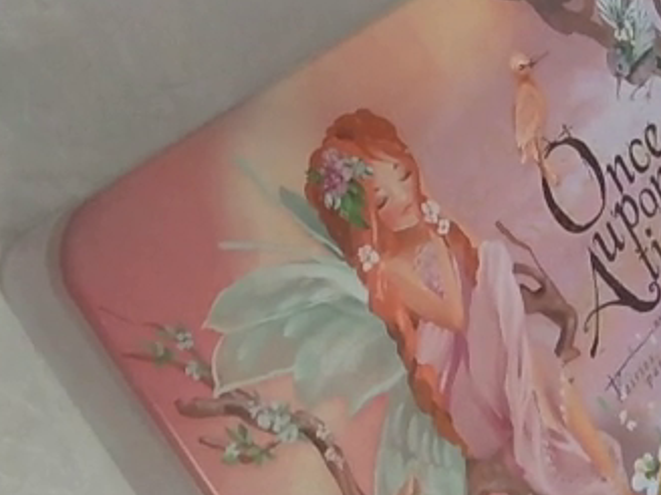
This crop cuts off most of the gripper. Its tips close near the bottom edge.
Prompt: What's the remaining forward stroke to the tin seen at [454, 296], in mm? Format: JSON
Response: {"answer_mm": 95}

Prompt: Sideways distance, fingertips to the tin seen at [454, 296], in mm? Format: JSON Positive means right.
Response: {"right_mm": 42}

